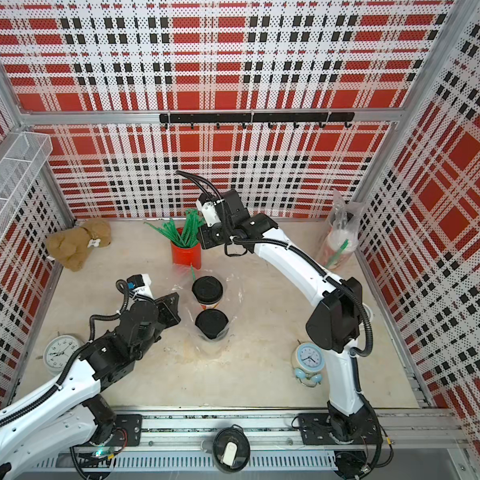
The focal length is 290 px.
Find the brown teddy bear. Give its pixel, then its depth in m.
(98, 231), 1.053 m
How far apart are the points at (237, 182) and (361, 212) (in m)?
0.462
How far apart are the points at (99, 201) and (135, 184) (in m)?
0.182
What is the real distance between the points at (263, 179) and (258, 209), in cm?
16.3
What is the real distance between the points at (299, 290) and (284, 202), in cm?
71.9
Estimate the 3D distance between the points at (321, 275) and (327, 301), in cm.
5.1
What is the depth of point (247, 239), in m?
0.631
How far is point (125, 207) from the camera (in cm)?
124.5
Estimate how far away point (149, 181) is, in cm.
113.8
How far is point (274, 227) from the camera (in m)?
0.628
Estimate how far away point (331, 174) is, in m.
1.113
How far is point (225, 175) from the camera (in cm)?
112.4
